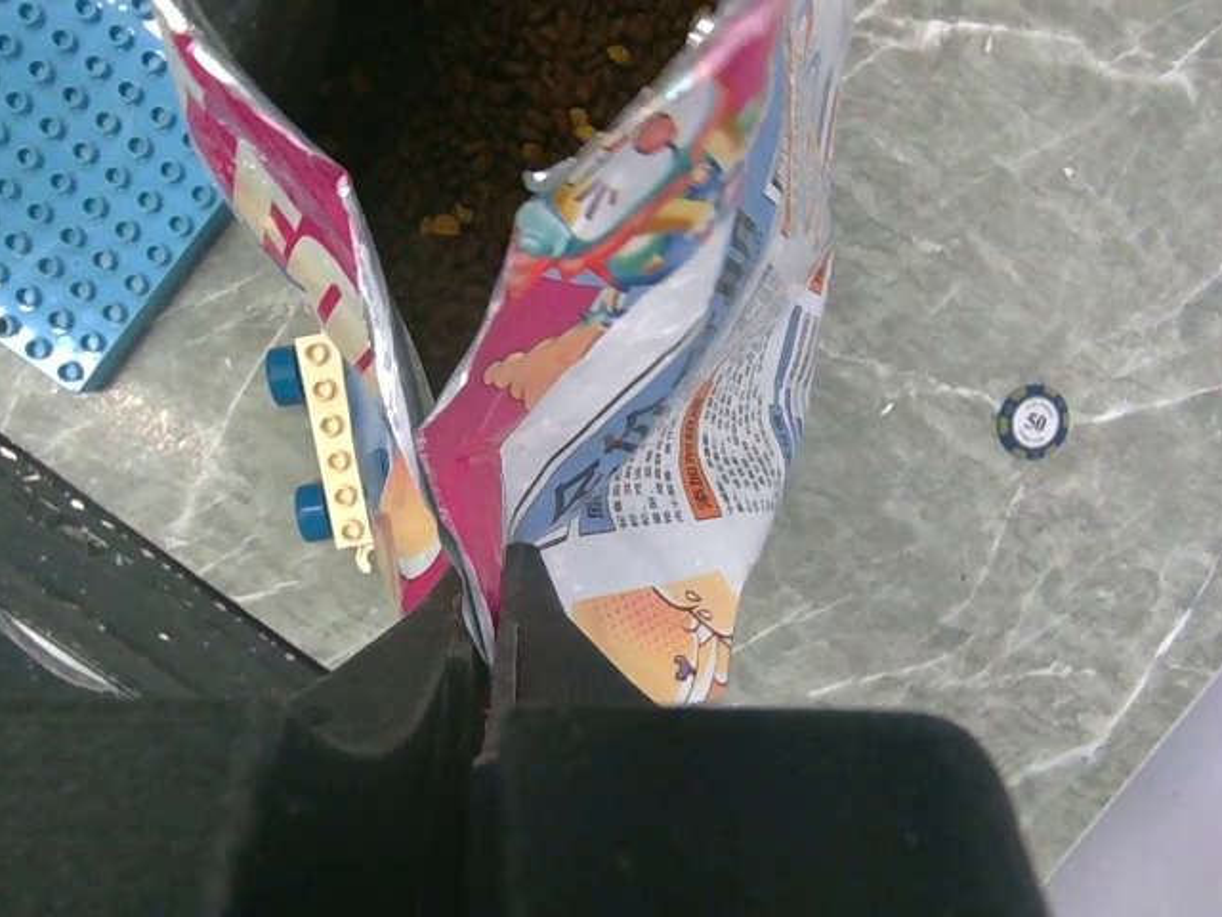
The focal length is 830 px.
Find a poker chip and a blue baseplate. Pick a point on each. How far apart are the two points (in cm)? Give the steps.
Poker chip: at (1035, 419), depth ≈ 43.6 cm
Blue baseplate: at (23, 186), depth ≈ 34.8 cm
Offset across the image ≈ 49.2 cm
Depth offset = 43.6 - 34.8 = 8.8 cm
Straight-line distance = sqrt(offset across the image^2 + depth offset^2) = sqrt(49.2^2 + 8.8^2) = 50.0 cm
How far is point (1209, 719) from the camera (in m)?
0.476
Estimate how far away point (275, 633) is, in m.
0.403
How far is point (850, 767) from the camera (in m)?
0.031
